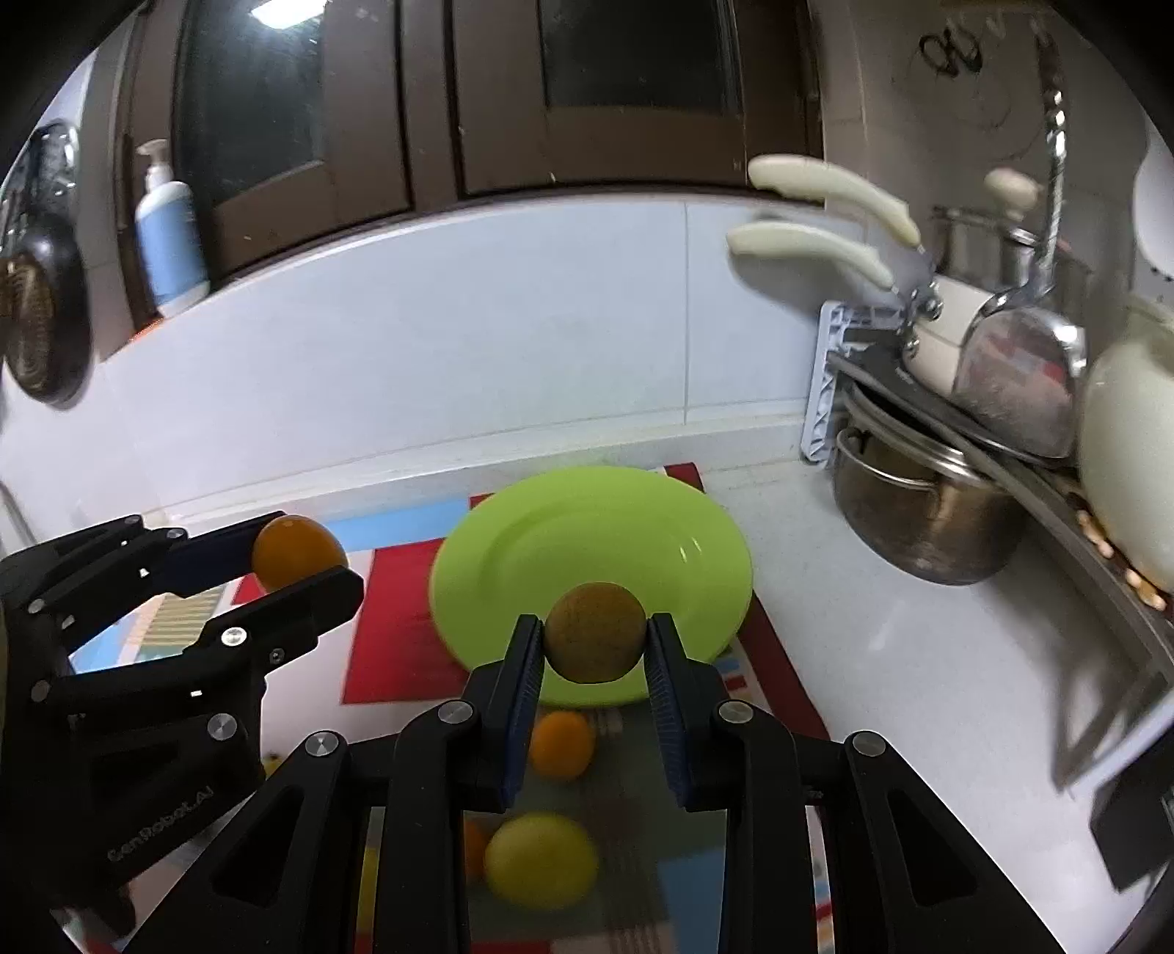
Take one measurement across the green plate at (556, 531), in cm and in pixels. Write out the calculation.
True span ≈ 22.4 cm
Edges: (432, 571), (749, 560)
Span in the image = √((749 − 432)² + (571 − 560)²) = 317 px
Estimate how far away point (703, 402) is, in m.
0.400
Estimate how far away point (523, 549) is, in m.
0.342
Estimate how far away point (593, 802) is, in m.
0.193
